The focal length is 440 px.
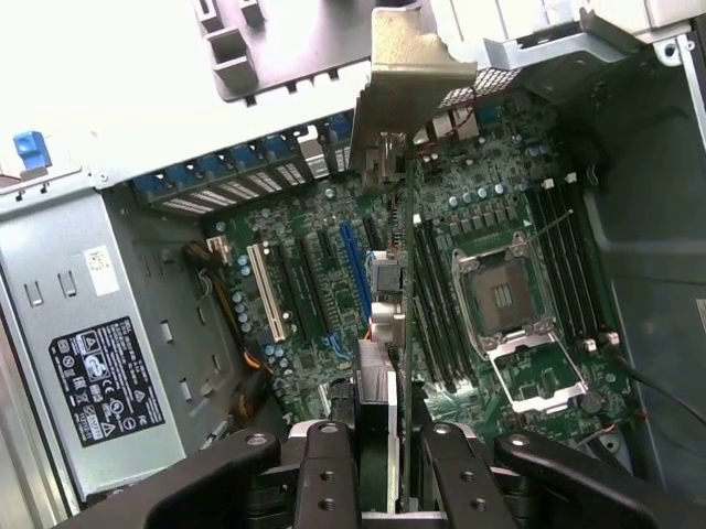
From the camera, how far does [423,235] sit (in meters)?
0.383

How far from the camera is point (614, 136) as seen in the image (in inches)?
12.48

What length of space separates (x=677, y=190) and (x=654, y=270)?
74 millimetres

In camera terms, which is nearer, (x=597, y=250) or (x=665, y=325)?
(x=665, y=325)

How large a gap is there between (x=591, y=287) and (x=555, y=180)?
100 mm

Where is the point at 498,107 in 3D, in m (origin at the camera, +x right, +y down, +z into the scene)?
(0.126, -0.140, 0.371)

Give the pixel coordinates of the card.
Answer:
(409, 309)

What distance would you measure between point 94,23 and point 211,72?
0.117m

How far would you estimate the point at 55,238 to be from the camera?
0.241 m

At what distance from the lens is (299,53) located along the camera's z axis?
15.51 inches

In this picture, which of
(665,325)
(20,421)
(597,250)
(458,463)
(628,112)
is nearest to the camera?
(458,463)

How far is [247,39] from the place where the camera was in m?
0.394

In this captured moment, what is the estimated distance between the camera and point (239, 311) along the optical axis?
1.254ft

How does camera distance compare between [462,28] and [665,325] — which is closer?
[665,325]

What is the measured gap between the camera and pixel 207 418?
28.8cm

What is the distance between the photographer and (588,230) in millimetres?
383

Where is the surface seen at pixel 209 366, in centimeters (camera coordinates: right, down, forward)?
(-10.5, 7.1, 31.7)

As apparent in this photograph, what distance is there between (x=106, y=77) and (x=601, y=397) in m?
0.539
